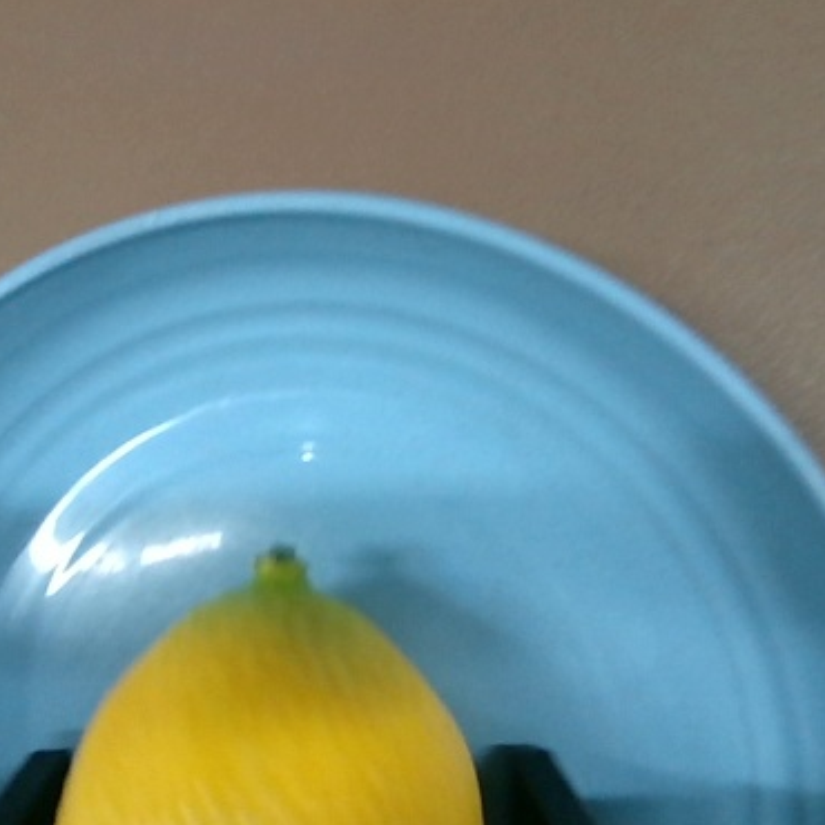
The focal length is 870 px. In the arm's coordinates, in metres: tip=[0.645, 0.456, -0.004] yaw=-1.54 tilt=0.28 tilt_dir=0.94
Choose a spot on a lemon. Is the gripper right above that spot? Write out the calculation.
Lemon: pixel (270, 817)
Where the gripper would land: (296, 768)
Offset right in the picture: about 0.014 m (measured parallel to the ground, though from here the point appears left of the landing spot)
Offset up in the picture: about 0.013 m (measured parallel to the ground, though from here the point appears below the landing spot)
Picture right, in the arm's axes = (cos(yaw), sin(yaw)) = (cos(-1.54), sin(-1.54)) = (0.031, -1.000)
Picture up, in the arm's axes = (-sin(yaw), cos(yaw)) = (1.000, 0.031)
Move = offset right * picture right + offset up * picture up = 0.014 * (0.031, -1.000) + 0.013 * (1.000, 0.031) = (0.013, -0.014) m
New position = tip + move = (0.645, 0.456) + (0.013, -0.014) = (0.658, 0.442) m
Length of the move = sqrt(0.013^2 + (-0.014)^2) = 0.019 m
Lined up (within 0.02 m)? 0.019 < 0.02, so yes
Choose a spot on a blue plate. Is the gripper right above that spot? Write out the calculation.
Blue plate: pixel (409, 393)
Where the gripper would land: (296, 768)
Offset right in the picture: about 0.025 m
Offset up in the picture: about 0.069 m
Picture right, in the arm's axes = (cos(yaw), sin(yaw)) = (cos(-1.54), sin(-1.54)) = (0.031, -1.000)
Picture up, in the arm's axes = (-sin(yaw), cos(yaw)) = (1.000, 0.031)
Move = offset right * picture right + offset up * picture up = 0.025 * (0.031, -1.000) + 0.069 * (1.000, 0.031) = (0.070, -0.023) m
New position = tip + move = (0.645, 0.456) + (0.070, -0.023) = (0.715, 0.433) m
Length of the move = sqrt(0.070^2 + (-0.023)^2) = 0.074 m
Lined up (within 0.02 m)? 0.074 >= 0.02, so no
